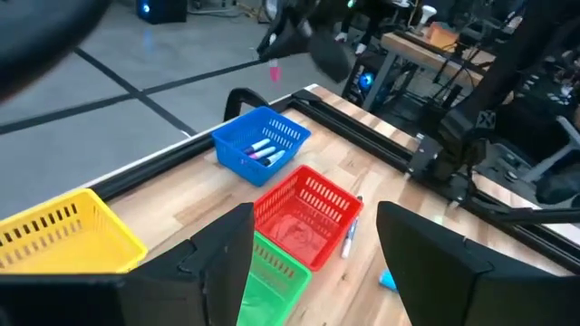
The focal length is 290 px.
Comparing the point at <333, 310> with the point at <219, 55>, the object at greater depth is the point at <219, 55>.
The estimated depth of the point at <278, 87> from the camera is 9.1 feet.
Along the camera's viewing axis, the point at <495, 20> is 4.8 feet out.
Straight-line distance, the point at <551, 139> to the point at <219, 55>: 9.0 feet.
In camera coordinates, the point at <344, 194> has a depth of 1.5 feet.
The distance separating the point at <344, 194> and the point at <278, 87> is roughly 8.0 feet.
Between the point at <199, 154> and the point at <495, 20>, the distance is 5.5 feet.
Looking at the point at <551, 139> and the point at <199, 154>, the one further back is the point at <551, 139>.
